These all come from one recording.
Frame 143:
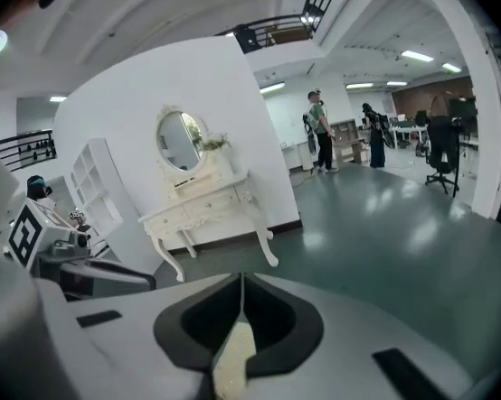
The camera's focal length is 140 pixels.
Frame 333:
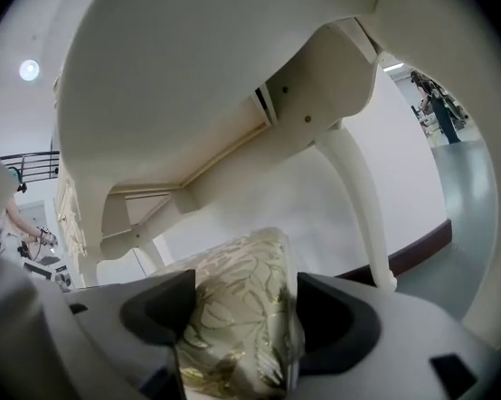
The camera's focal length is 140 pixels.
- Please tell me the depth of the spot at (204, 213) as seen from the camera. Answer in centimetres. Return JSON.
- {"value_cm": 56.2}
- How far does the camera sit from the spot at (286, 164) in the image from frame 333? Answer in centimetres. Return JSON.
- {"value_cm": 41.9}
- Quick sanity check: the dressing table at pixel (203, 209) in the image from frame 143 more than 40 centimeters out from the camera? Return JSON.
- {"value": true}
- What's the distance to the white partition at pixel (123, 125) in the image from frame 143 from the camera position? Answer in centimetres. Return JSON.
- {"value_cm": 97.7}
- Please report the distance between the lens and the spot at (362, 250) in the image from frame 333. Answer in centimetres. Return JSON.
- {"value_cm": 36.8}
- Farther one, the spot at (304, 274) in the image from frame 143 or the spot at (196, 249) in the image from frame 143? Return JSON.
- {"value": "spot at (196, 249) in the image from frame 143"}
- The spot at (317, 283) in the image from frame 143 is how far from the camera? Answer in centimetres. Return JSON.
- {"value_cm": 76.6}
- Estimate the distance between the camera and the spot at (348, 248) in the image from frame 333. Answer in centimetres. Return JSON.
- {"value_cm": 38.6}
